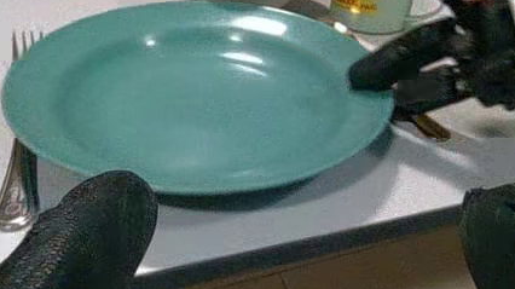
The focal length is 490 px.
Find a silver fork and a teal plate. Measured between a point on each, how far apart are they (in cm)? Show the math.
Silver fork: pixel (16, 208), depth ≈ 25.0 cm
Teal plate: pixel (204, 97), depth ≈ 33.1 cm
Offset across the image ≈ 11.0 cm
Depth offset = 33.1 - 25.0 = 8.1 cm
Distance = sqrt(offset across the image^2 + depth offset^2) = sqrt(11.0^2 + 8.1^2) = 13.7 cm
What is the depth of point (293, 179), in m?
0.24
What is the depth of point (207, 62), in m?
0.36
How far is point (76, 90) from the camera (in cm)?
30.9
